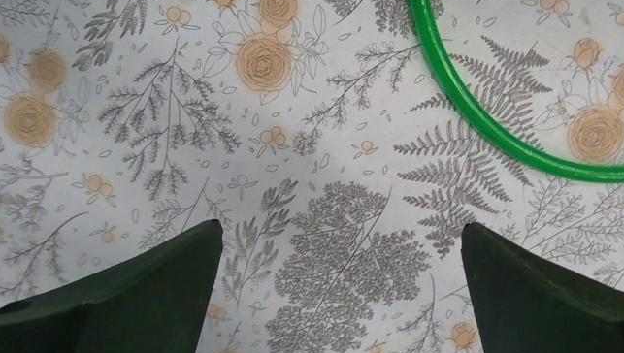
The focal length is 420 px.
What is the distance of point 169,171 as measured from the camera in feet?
1.04

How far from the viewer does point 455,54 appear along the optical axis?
0.910 ft

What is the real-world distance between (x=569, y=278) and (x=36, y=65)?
36.1 cm

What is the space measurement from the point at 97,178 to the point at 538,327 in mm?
319

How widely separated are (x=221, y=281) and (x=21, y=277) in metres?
0.16

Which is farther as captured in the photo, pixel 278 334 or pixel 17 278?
pixel 17 278

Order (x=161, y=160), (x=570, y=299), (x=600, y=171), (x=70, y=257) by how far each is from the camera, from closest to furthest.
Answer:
(x=570, y=299), (x=600, y=171), (x=161, y=160), (x=70, y=257)

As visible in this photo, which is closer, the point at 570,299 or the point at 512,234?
the point at 570,299

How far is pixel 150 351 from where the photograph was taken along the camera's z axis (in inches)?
3.94

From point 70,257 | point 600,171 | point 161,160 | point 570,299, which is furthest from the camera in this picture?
point 70,257

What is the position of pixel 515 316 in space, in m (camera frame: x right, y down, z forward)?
(0.050, 0.034, 0.098)

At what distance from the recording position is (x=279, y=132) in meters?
0.30

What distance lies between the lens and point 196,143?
311 millimetres

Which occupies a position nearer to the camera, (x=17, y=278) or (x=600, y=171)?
(x=600, y=171)

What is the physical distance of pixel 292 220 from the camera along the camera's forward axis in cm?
31.0

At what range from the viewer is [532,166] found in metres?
0.28

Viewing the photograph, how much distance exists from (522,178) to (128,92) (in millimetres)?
289

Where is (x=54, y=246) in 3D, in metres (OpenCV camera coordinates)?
(-0.198, 0.055, 0.339)

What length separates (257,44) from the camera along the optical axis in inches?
11.61

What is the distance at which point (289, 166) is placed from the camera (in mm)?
304

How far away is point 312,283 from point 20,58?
0.886 feet

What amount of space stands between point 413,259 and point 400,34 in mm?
160

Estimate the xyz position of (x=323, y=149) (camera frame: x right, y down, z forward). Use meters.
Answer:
(0.009, -0.019, 0.299)
